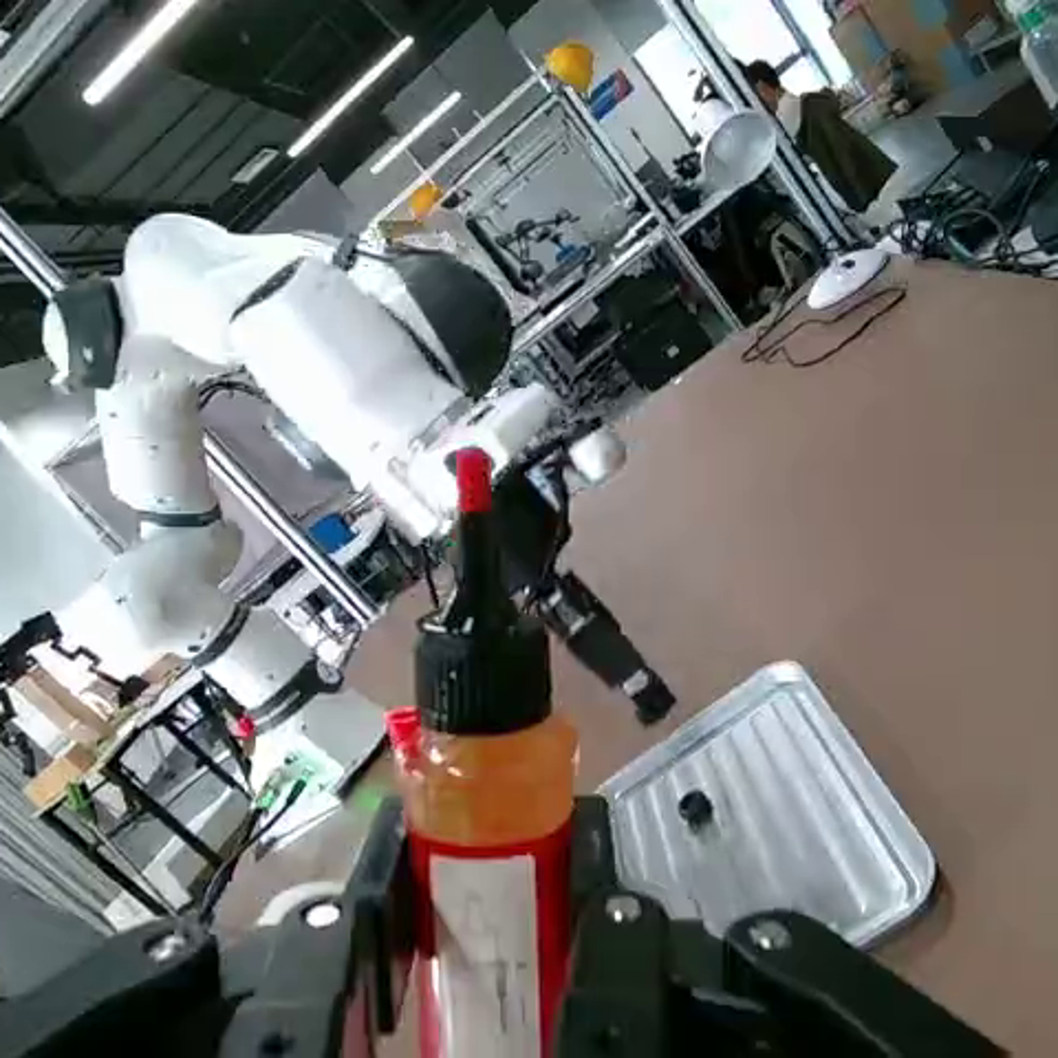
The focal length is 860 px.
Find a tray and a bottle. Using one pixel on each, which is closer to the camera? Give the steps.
Tray: pixel (805, 832), depth ~ 50.0 cm
Bottle: pixel (488, 759), depth ~ 12.5 cm
Compare the depths: 12.5 < 50.0
Closer: bottle
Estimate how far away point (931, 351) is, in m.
0.94
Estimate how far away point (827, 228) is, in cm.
147.7
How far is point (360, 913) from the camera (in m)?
0.11
